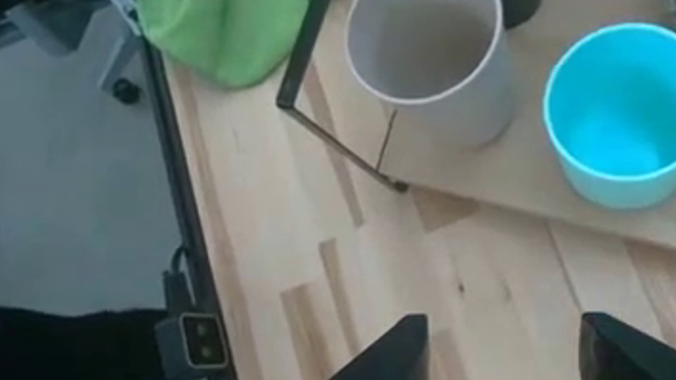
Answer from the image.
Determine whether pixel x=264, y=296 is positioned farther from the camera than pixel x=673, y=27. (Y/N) Y
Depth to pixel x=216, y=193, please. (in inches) 22.3
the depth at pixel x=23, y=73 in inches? 82.3
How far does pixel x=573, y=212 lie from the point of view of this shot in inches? 15.2
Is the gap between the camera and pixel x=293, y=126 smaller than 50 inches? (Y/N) Y
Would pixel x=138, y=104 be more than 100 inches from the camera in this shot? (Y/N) N
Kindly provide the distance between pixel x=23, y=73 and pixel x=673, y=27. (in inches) 81.6
